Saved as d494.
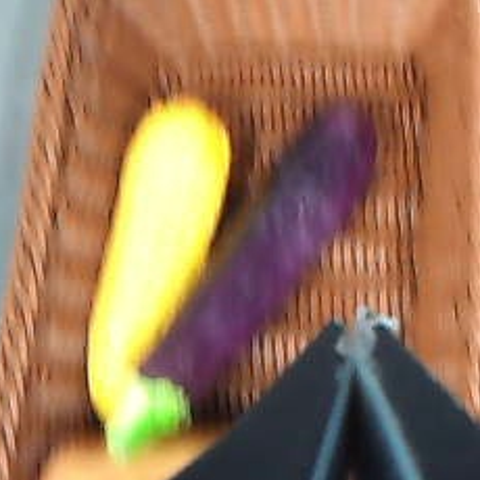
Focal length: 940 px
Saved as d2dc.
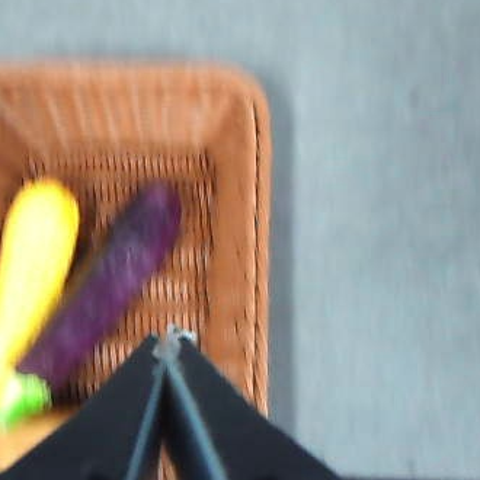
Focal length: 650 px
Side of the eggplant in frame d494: right.
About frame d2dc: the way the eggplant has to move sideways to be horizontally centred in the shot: right.
